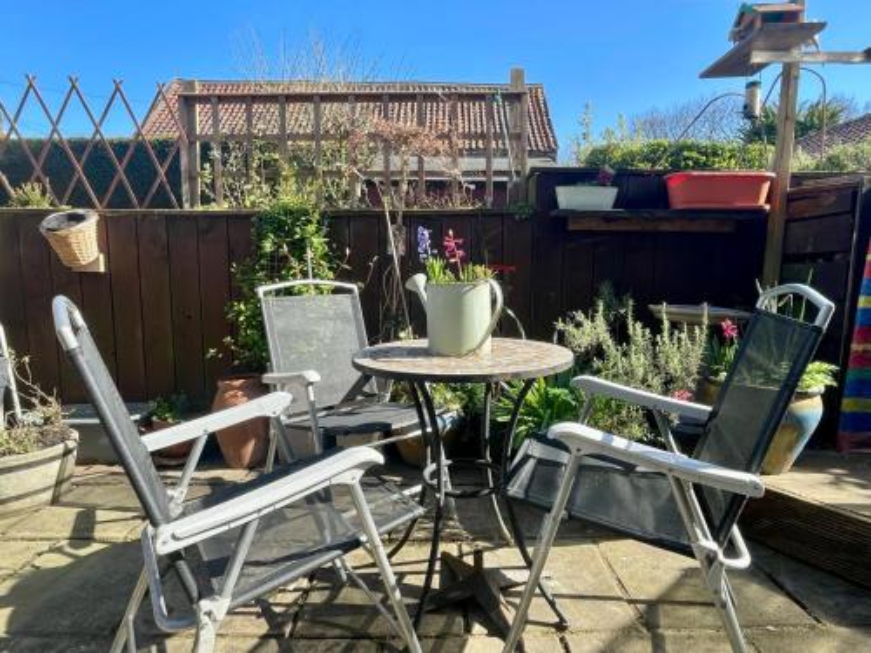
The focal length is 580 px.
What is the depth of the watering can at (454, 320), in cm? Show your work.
Edge pixels: (406, 288), (501, 288)
Real size ≈ 27.9 cm
Size in pixels = 501 - 406 = 95 px
Distance from the camera = focal length · real size / size in pixels = 580 · 27.9 / 95 = 170.3 cm
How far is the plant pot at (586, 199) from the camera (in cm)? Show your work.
Edge pixels: (555, 197), (616, 197)
Real size ≈ 32.6 cm
Size in pixels = 616 - 555 = 61 px
Distance from the camera = focal length · real size / size in pixels = 580 · 32.6 / 61 = 310.0 cm
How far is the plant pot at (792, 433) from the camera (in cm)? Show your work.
Edge pixels: (816, 391), (773, 475)
Real size ≈ 38.2 cm
Size in pixels = √((816 - 773)² + (475 - 391)²) = 94 px
Distance from the camera = focal length · real size / size in pixels = 580 · 38.2 / 94 = 235.7 cm
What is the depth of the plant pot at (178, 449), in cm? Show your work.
Edge pixels: (171, 420), (171, 466)
Real size ≈ 22.9 cm
Size in pixels = 466 - 420 = 46 px
Distance from the camera = focal length · real size / size in pixels = 580 · 22.9 / 46 = 288.7 cm
